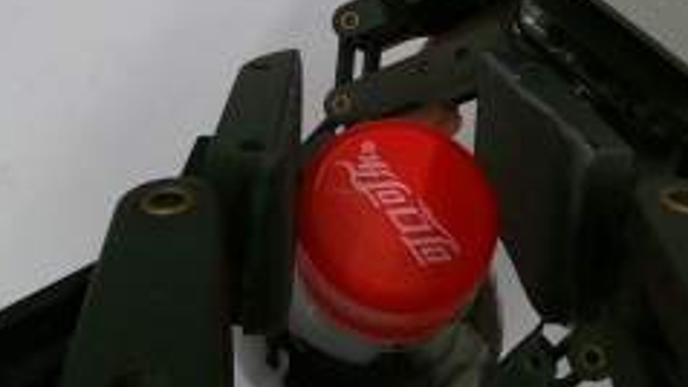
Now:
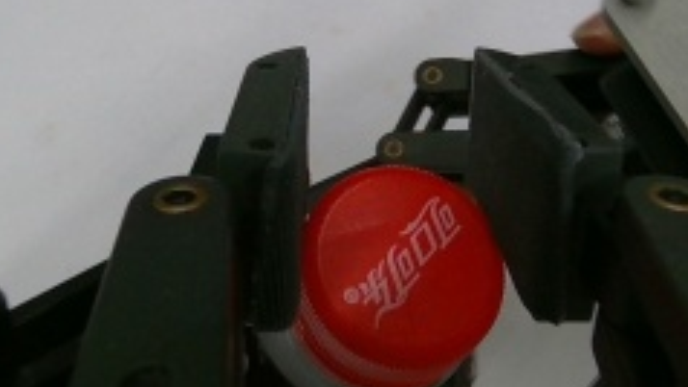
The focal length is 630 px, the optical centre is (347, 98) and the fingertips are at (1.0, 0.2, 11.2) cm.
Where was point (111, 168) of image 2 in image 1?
[83, 187]
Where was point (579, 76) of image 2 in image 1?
out of view
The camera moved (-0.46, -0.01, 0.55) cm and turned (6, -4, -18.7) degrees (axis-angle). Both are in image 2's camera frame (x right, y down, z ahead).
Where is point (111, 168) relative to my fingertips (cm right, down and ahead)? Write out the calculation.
Same point in image 1: (83, 187)
Lens distortion: small
Corrected for the turn = (83, 187) rotated by (-6, 4, 18.7) degrees = (105, 169)
Disparity in x = 105 - 111 = -6 px, too small to triangulate
Depth ≈ 28.1 cm
Right of the camera = (x - centre x) * depth / focal length = (111 - 347) * 28.1 / 630 = -10.5 cm
Down from the camera = (y - centre y) * depth / focal length = (168 - 98) * 28.1 / 630 = 3.1 cm
Offset = (right, down, depth) - fingertips = (-10.5, 3.1, 28.1) - (1.0, 0.2, 11.2) = (-11.5, 2.9, 16.9) cm
Between the fingers? no
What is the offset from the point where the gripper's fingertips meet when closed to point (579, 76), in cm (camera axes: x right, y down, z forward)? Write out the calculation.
Same point in image 1: out of view, so can't triangulate
Depth ≈ 13.9 cm
Right of the camera = (x - centre x) * depth / focal length = (579 - 347) * 13.9 / 630 = 5.1 cm
Down from the camera = (y - centre y) * depth / focal length = (76 - 98) * 13.9 / 630 = -0.5 cm
Offset = (right, down, depth) - fingertips = (5.1, -0.5, 13.9) - (1.0, 0.2, 11.2) = (4.1, -0.7, 2.7) cm
Between the fingers? no
